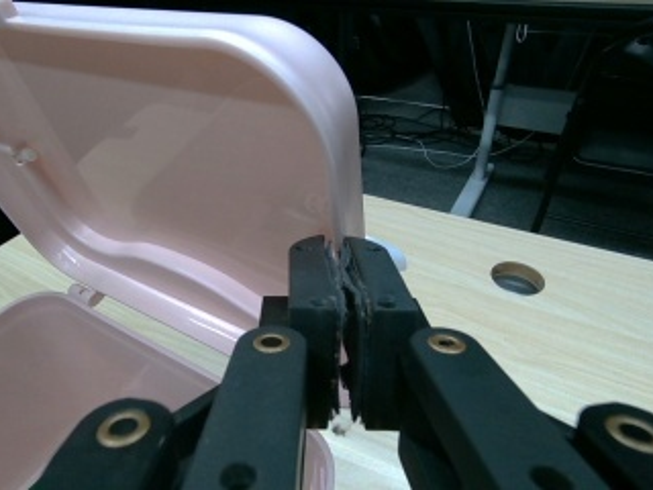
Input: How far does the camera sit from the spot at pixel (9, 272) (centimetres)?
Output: About 46.3 cm
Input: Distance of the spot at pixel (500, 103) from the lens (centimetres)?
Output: About 157.4 cm
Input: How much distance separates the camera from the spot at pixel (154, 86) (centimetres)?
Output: About 13.9 cm
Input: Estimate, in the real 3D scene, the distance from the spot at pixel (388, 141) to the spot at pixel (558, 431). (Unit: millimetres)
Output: About 2140 mm
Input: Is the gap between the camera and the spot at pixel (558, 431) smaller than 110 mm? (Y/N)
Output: Y
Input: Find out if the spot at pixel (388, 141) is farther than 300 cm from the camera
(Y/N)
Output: N
